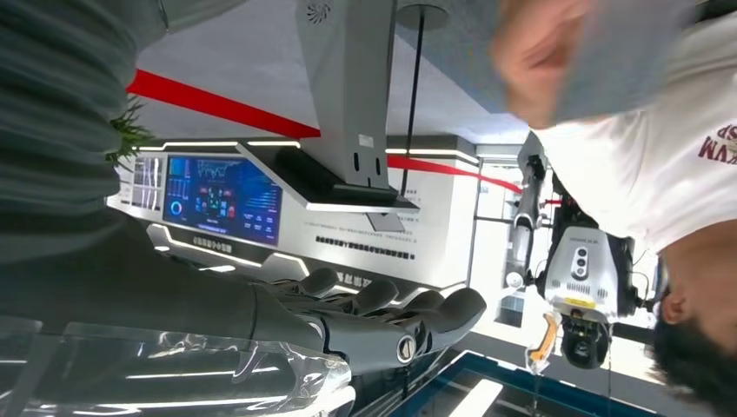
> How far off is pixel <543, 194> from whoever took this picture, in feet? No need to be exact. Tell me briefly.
Somewhere near 6 feet.
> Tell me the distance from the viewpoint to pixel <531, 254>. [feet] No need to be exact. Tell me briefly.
6 feet from the camera.
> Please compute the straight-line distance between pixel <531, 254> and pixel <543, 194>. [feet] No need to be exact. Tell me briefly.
It comes to 1 foot.
